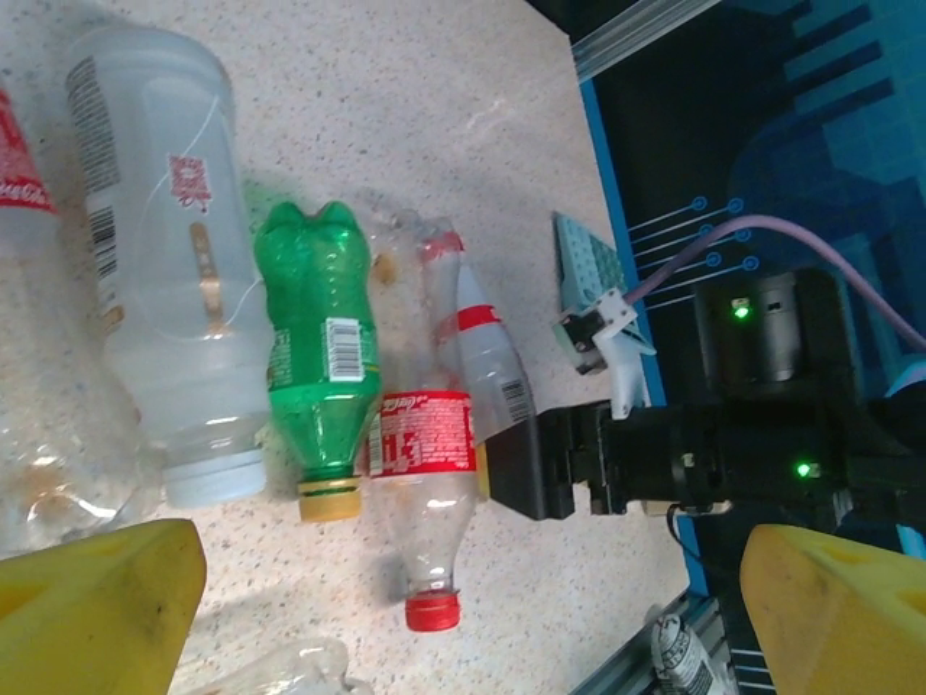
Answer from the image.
left or right: which way must the green bottle located at column 313, row 259 be moved to line up with the gripper?
right
is the red-labelled bottle located at column 423, row 455 on the left or right of the robot's hand in this shot?
left
When the green bottle located at column 313, row 259 is moved to the red-labelled bottle located at column 423, row 455, is the motion up or down in the image?
down
Can you tell me whether moving the gripper 30 cm forward would bring its fingertips beyond the green bottle located at column 313, row 259? Return a boolean.
true
what side of the red cap located at column 431, row 611 is the gripper on, horizontally speaking, in this image?
right
In the wrist camera image, which vertical direction is the red cap located at column 431, row 611 from the red-labelled bottle located at column 423, row 455? Reply with down or up.
down
